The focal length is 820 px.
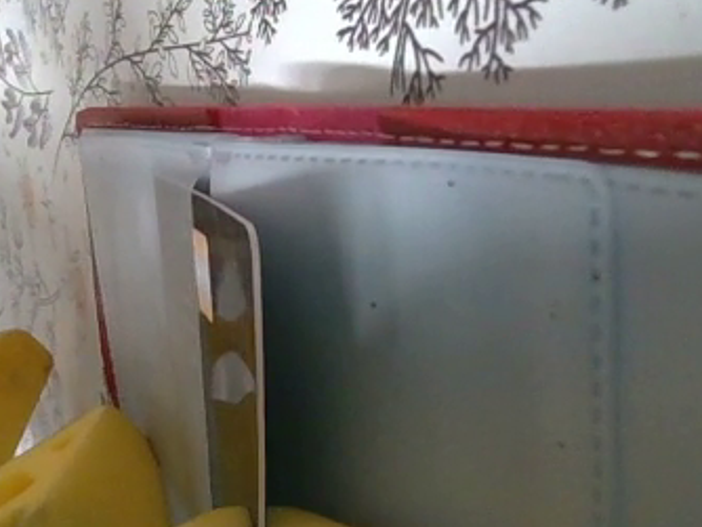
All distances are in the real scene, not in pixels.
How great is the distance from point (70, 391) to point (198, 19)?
0.15 m

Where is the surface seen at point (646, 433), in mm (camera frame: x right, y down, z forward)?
(22, 13, 65)

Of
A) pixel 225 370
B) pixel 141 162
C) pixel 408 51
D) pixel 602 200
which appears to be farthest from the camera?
pixel 141 162

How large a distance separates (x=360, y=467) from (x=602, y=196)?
47mm

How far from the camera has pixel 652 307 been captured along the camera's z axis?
6.2cm

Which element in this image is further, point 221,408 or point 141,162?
point 141,162

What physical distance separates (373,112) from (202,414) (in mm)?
58

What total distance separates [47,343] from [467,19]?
8.53 inches

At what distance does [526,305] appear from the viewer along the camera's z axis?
7.2 centimetres

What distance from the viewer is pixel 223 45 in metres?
0.12

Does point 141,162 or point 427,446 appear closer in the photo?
point 427,446

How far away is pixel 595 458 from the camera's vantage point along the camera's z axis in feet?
0.23

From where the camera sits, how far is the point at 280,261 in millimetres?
102

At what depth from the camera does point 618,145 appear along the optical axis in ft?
0.21

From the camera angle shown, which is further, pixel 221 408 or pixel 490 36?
pixel 221 408

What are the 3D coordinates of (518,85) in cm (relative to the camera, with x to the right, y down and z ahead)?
(1.4, -1.6, 7.4)

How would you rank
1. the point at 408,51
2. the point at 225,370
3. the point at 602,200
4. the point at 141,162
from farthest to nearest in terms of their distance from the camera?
the point at 141,162 → the point at 225,370 → the point at 408,51 → the point at 602,200

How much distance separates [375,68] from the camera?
0.09 m

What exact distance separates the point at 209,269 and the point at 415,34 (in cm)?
4.6

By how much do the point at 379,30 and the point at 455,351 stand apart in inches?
1.39

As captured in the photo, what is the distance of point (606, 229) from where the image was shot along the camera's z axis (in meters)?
0.06

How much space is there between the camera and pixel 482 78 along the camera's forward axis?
0.08 metres

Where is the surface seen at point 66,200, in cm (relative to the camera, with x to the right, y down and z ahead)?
(-7.7, -1.7, 21.4)
